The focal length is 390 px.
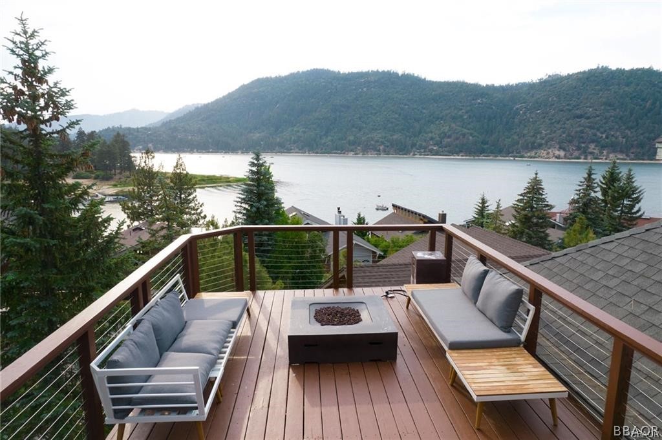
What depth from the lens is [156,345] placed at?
2525 millimetres

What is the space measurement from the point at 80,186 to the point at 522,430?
13589 mm

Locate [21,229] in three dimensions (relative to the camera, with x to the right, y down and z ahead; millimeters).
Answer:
(-8773, 274, 11148)

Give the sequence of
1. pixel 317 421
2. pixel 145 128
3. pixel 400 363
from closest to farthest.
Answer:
pixel 317 421 → pixel 400 363 → pixel 145 128

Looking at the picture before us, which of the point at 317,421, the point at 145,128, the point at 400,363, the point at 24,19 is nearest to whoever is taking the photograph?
the point at 317,421

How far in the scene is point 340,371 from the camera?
3047 mm

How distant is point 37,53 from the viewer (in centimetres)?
1148

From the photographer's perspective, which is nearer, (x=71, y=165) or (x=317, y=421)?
(x=317, y=421)

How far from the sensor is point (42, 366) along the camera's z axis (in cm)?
160

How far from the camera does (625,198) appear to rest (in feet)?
113

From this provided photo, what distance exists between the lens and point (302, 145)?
6731 centimetres

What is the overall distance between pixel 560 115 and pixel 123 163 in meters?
47.5

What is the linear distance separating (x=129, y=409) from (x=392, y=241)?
23.5 m

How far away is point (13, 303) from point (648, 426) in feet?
46.8

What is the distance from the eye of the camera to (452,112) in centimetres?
5875

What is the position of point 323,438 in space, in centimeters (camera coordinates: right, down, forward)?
(-4, 128, 230)

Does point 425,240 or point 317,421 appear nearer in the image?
point 317,421

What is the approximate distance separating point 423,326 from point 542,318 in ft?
4.86

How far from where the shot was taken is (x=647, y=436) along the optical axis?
203cm

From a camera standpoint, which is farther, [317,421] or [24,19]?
[24,19]

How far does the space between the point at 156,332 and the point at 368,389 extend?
1.51m

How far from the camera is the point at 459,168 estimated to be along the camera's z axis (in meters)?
76.1

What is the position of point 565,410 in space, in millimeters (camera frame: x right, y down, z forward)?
(1524, 1237, 2555)
